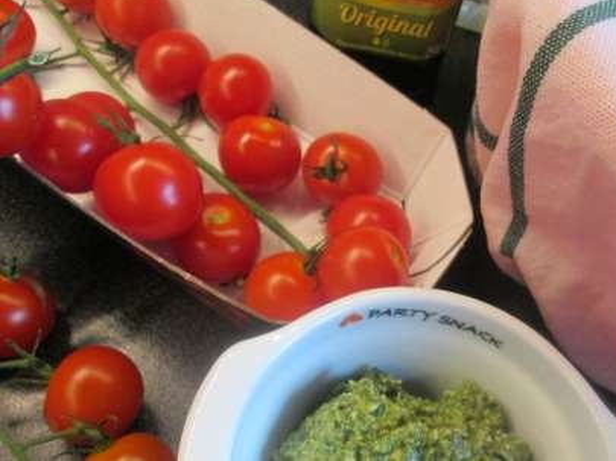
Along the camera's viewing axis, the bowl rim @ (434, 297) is 9.9 inches out.
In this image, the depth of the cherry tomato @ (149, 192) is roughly 12.2 inches.
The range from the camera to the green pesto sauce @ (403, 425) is 10.0 inches.
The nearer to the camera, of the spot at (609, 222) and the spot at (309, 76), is the spot at (609, 222).
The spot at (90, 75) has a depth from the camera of 14.4 inches.
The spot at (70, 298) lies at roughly 12.7 inches from the camera.
